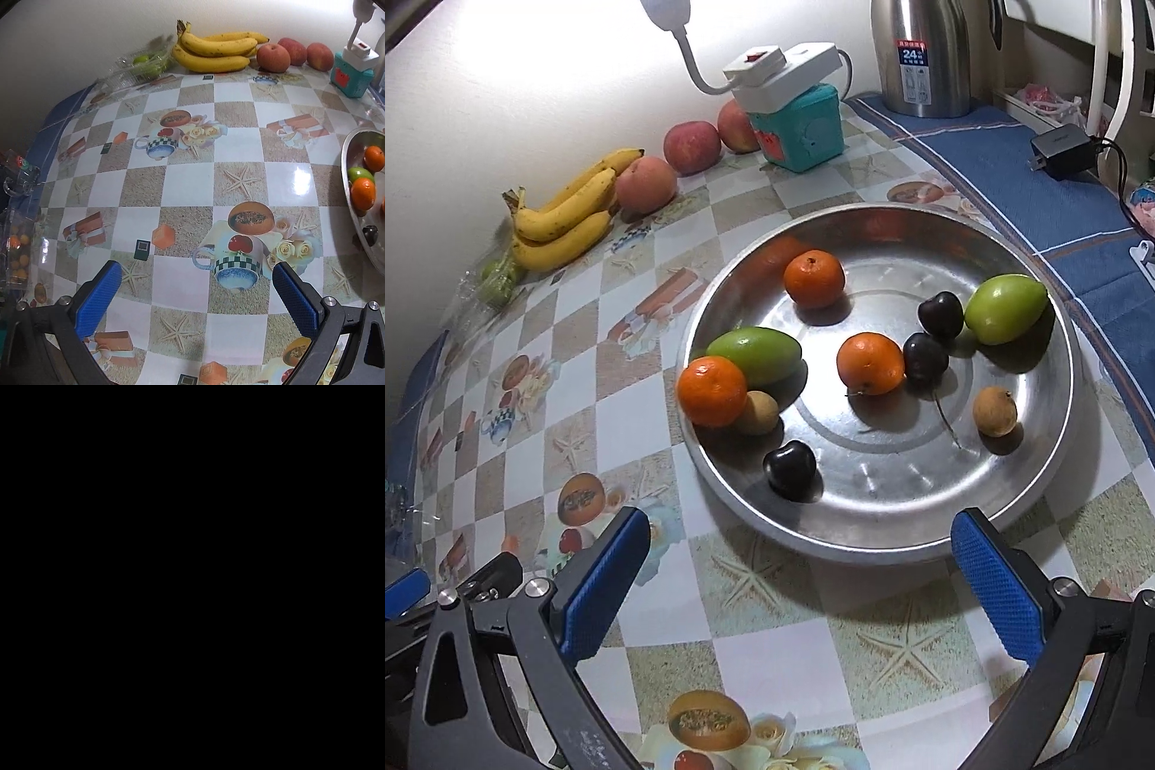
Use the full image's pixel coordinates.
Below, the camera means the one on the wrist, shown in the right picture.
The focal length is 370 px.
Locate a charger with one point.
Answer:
(1060,151)

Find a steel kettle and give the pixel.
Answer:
[921, 56]

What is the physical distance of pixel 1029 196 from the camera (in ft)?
0.793

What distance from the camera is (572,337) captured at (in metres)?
0.320

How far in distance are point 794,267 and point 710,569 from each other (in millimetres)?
190

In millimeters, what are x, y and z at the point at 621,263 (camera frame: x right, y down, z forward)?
(-158, -128, 346)

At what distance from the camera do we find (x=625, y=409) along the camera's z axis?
256 mm

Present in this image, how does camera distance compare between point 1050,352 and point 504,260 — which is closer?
point 1050,352

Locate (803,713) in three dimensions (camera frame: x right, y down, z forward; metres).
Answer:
(0.013, 0.167, 0.128)

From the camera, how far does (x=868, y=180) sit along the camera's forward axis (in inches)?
11.77

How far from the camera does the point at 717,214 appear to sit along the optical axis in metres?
0.333

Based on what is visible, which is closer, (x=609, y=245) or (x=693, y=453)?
(x=693, y=453)

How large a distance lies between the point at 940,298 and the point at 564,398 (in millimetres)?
304

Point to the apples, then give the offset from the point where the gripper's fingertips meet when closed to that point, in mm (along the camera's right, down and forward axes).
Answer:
(646, 184), offset (-152, -269, 219)

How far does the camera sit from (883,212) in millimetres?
231

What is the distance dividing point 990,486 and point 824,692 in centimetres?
13.6

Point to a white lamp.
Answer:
[667, 13]

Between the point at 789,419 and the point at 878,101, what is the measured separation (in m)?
0.500

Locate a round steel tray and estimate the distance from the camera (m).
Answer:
[918,522], 0.157 m

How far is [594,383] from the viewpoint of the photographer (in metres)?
0.280

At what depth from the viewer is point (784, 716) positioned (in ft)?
0.424

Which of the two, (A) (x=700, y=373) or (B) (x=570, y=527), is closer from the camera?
(A) (x=700, y=373)

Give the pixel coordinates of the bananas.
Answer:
[562,214]
